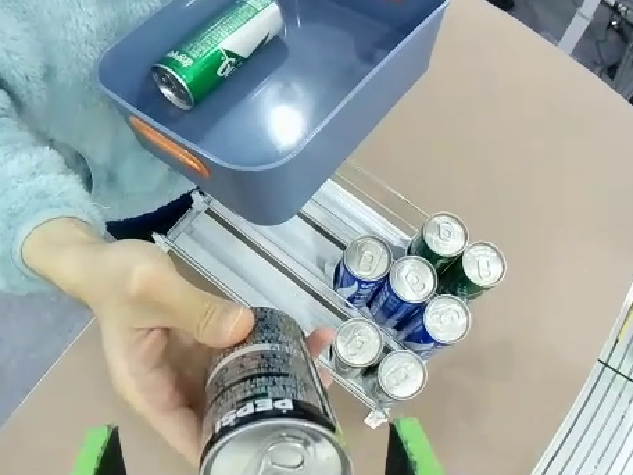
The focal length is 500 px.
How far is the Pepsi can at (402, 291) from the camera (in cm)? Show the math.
Physical size ≈ 4.7 cm
Edges: (384, 280), (422, 304)
Size in the image = √((422 − 384)² + (304 − 280)²) = 45 px
Distance = focal length × physical size ÷ size in the image = 500 × 4.7 ÷ 45 = 52.2 cm
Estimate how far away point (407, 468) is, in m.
0.123
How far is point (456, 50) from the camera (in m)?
0.757
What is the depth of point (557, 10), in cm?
193.7
